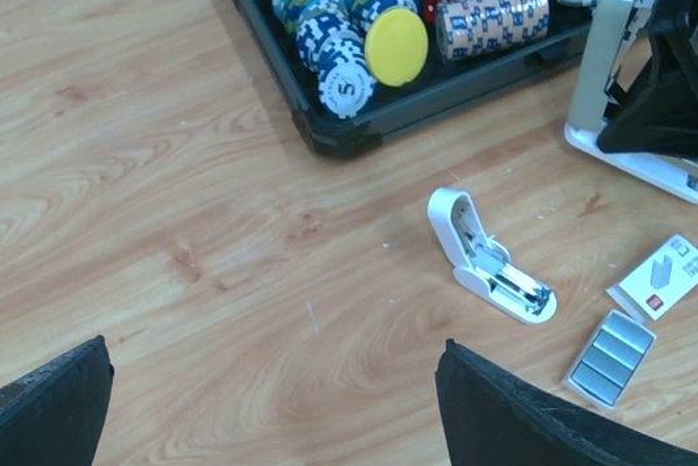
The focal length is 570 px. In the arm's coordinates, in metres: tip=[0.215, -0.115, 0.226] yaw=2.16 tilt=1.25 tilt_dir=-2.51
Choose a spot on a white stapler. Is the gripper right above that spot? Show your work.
White stapler: pixel (487, 256)
Going straight down, the gripper lands at: (315, 438)
Error right in the picture ≈ 0.111 m
Error up in the picture ≈ 0.109 m
Picture right, in the arm's axes = (cos(yaw), sin(yaw)) = (cos(2.16), sin(2.16)) = (-0.556, 0.831)
Picture up, in the arm's axes = (-sin(yaw), cos(yaw)) = (-0.831, -0.556)
Move = error right × picture right + error up × picture up = 0.111 × (-0.556, 0.831) + 0.109 × (-0.831, -0.556) = (-0.152, 0.032) m
Target = tip + move = (0.215, -0.115) + (-0.152, 0.032) = (0.063, -0.083) m
Distance to move = √((-0.152)² + 0.032²) = 0.155 m
Lined up (within 0.02 m)? 0.155 ≥ 0.02, so no
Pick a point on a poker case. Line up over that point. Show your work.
Poker case: pixel (396, 105)
Going straight down, the gripper lands at: (315, 438)
Error right in the picture ≈ 0.058 m
Error up in the picture ≈ 0.204 m
Picture right, in the arm's axes = (cos(yaw), sin(yaw)) = (cos(2.16), sin(2.16)) = (-0.556, 0.831)
Picture up, in the arm's axes = (-sin(yaw), cos(yaw)) = (-0.831, -0.556)
Move = error right × picture right + error up × picture up = 0.058 × (-0.556, 0.831) + 0.204 × (-0.831, -0.556) = (-0.202, -0.065) m
Target = tip + move = (0.215, -0.115) + (-0.202, -0.065) = (0.013, -0.180) m
Distance to move = √((-0.202)² + (-0.065)²) = 0.212 m
Already lined up (within 0.02 m)? 0.212 ≥ 0.02, so no
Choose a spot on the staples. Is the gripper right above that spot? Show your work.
Staples: pixel (613, 357)
Going straight down, the gripper lands at: (315, 438)
Error right in the picture ≈ 0.180 m
Error up in the picture ≈ 0.044 m
Picture right, in the arm's axes = (cos(yaw), sin(yaw)) = (cos(2.16), sin(2.16)) = (-0.556, 0.831)
Picture up, in the arm's axes = (-sin(yaw), cos(yaw)) = (-0.831, -0.556)
Move = error right × picture right + error up × picture up = 0.180 × (-0.556, 0.831) + 0.044 × (-0.831, -0.556) = (-0.137, 0.125) m
Target = tip + move = (0.215, -0.115) + (-0.137, 0.125) = (0.078, 0.010) m
Distance to move = √((-0.137)² + 0.125²) = 0.185 m
Lined up (within 0.02 m)? 0.185 ≥ 0.02, so no
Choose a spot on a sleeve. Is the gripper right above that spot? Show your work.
Sleeve: pixel (659, 276)
Going straight down, the gripper lands at: (315, 438)
Error right in the picture ≈ 0.214 m
Error up in the picture ≈ 0.094 m
Picture right, in the arm's axes = (cos(yaw), sin(yaw)) = (cos(2.16), sin(2.16)) = (-0.556, 0.831)
Picture up, in the arm's axes = (-sin(yaw), cos(yaw)) = (-0.831, -0.556)
Move = error right × picture right + error up × picture up = 0.214 × (-0.556, 0.831) + 0.094 × (-0.831, -0.556) = (-0.197, 0.126) m
Target = tip + move = (0.215, -0.115) + (-0.197, 0.126) = (0.018, 0.011) m
Distance to move = √((-0.197)² + 0.126²) = 0.234 m
Lined up (within 0.02 m)? 0.234 ≥ 0.02, so no
